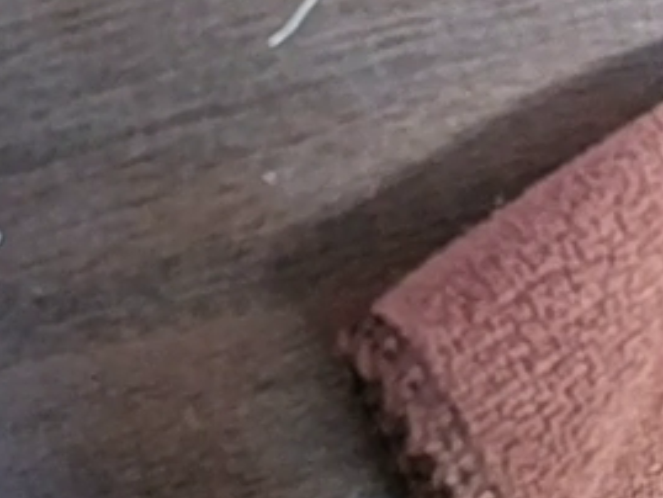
Prompt: Depth of the spot at (304, 102) from the viewer?
Response: 0.089 m

Prompt: Are the camera and the spot at (186, 114) separated by more than 0.05 m?
Response: yes

Prompt: What's the camera's distance to the spot at (282, 324)?
Response: 0.090 m

Prompt: Can you tell how far the spot at (629, 156) is from the camera?
Response: 0.090 m

